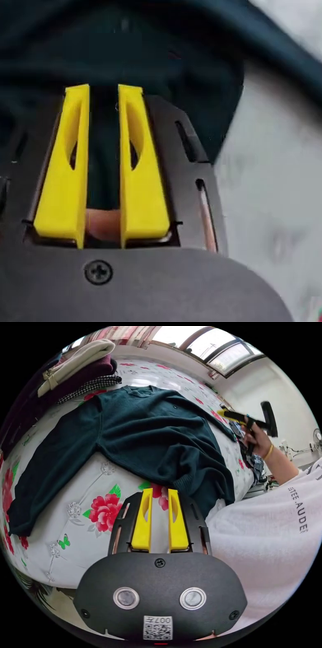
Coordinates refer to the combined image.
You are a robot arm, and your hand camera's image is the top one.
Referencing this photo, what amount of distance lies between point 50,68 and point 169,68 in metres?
0.15

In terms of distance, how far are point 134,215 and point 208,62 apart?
0.23 metres

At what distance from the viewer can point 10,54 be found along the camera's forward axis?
25.6cm

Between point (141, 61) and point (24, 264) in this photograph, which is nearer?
point (24, 264)

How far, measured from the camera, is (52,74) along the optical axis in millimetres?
247

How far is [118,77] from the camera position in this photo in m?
0.24

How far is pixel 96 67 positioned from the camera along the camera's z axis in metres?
0.25

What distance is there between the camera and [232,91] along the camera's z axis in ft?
0.81

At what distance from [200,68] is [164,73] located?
0.04m

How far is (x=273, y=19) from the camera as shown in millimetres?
265

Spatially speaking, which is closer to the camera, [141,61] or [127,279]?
[127,279]

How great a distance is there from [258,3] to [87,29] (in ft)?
0.81

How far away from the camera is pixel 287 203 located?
0.795 ft

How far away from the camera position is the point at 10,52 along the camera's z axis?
0.26 metres

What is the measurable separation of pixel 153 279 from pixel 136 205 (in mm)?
24

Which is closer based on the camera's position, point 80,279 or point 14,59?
point 80,279

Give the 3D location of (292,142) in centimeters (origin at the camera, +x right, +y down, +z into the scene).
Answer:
(14.9, -1.1, 24.8)

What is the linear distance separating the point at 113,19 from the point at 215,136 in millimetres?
198

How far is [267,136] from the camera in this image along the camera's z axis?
25.0 centimetres

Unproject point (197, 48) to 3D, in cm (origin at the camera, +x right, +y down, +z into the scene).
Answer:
(4.9, -12.7, 25.3)

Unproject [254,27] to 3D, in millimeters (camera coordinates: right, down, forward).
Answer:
(127, -152, 252)
